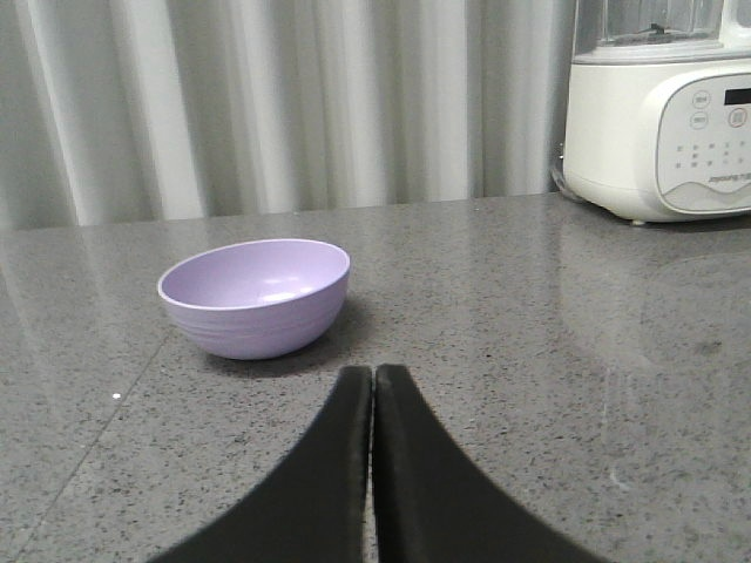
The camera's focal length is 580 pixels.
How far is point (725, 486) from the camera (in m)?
0.267
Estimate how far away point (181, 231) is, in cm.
73.5
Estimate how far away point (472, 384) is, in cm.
36.0
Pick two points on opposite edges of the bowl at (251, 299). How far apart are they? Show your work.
Physical size ≈ 11.7 cm
Edge pixels: (162, 299), (344, 299)
Apparent size = 344 − 162 = 182 px
